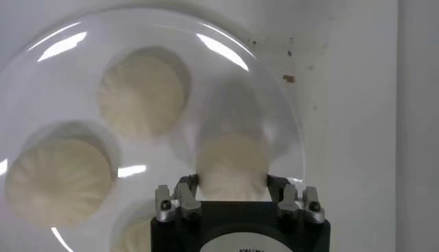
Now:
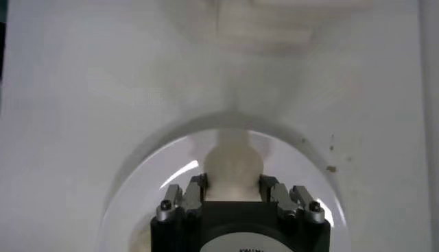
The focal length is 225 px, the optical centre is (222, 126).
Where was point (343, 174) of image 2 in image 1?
[302, 87]
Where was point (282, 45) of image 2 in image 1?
out of view
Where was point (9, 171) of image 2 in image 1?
out of view
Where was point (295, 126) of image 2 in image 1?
[245, 23]
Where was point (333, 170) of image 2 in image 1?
[291, 80]
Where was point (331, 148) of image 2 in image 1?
[289, 53]
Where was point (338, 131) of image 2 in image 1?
[298, 33]
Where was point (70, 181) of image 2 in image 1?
out of view
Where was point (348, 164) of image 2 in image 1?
[309, 73]
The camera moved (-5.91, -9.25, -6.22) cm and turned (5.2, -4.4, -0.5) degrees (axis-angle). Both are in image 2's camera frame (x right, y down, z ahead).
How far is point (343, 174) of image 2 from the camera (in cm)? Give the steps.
Match in image 1: (302, 87)
Lens distortion: small
Corrected for the turn = (302, 87) rotated by (-5.2, 4.4, 0.5) degrees = (321, 108)
Shift in y = 108 - 174 = -66 px
Pixels from centre = 108 - 126 = -18 px
Depth = (focal length * move down - pixels from centre * move ahead) / shift = (225 * (-9.25) - (-18) * (-6.22)) / (-66) = (-2081.25 - 111.96) / (-66) = -2193.21 / (-66) = 33.2 cm
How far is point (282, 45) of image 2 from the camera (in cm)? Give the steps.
Match in image 1: out of view, so can't triangulate
Depth: about 32.8 cm
